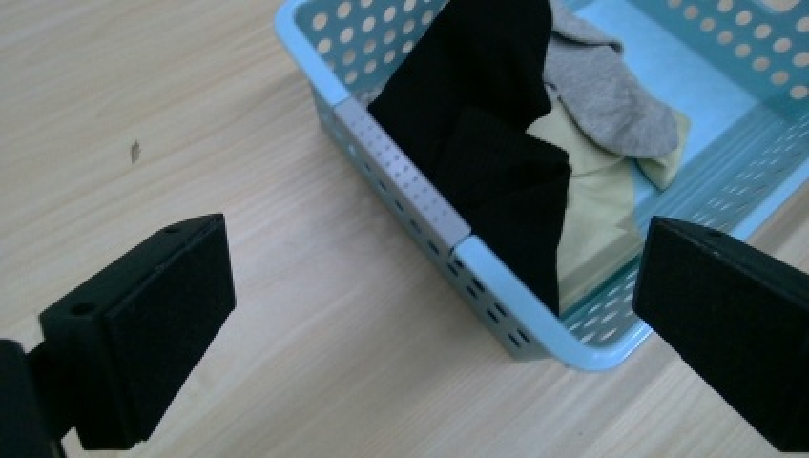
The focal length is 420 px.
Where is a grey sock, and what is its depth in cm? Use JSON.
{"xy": [624, 119], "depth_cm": 25.9}
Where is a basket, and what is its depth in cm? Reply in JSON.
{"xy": [718, 52], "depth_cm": 30.1}
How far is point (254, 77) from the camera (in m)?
0.28
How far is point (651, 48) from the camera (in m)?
0.31
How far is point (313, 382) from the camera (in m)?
0.21
